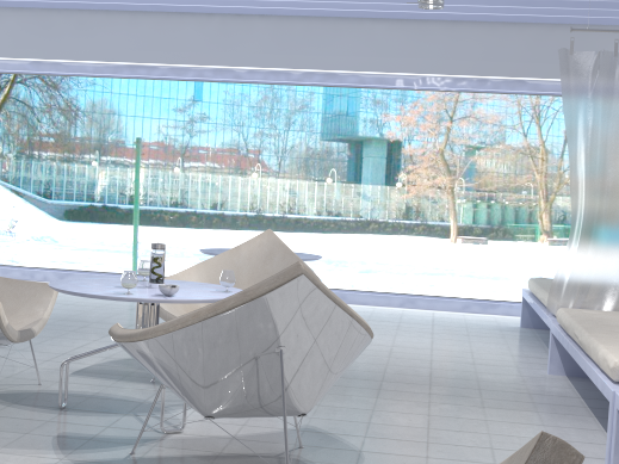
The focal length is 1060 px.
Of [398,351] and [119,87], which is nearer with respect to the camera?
[398,351]

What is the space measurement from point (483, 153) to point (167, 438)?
7.22 m

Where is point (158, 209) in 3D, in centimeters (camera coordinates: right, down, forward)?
(-160, -24, 1112)

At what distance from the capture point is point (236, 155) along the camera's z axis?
1099cm

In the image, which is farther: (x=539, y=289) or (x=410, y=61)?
(x=410, y=61)

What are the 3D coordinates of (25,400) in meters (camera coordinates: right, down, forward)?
(-1.23, 0.73, 4.53)

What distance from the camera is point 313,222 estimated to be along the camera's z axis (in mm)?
10922

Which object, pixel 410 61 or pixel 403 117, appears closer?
pixel 410 61

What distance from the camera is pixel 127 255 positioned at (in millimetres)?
11174

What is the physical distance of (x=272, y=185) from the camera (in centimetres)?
1096

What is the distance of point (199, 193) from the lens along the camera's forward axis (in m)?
11.1

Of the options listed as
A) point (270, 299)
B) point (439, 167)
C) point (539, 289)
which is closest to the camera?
point (270, 299)

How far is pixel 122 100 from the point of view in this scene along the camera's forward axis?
11123 mm

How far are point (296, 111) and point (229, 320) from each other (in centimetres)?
779

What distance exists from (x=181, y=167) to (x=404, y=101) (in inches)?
94.8

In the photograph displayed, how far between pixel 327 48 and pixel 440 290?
300cm

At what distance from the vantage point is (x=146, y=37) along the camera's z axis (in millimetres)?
9251

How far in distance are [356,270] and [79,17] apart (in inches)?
148

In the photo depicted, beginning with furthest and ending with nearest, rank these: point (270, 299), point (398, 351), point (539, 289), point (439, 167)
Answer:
1. point (439, 167)
2. point (539, 289)
3. point (398, 351)
4. point (270, 299)

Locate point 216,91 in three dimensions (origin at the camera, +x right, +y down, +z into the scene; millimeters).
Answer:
(-971, -1465, 11002)

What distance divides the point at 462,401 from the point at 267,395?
191 cm

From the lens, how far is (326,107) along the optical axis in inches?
428

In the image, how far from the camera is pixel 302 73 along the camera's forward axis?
9.24 meters
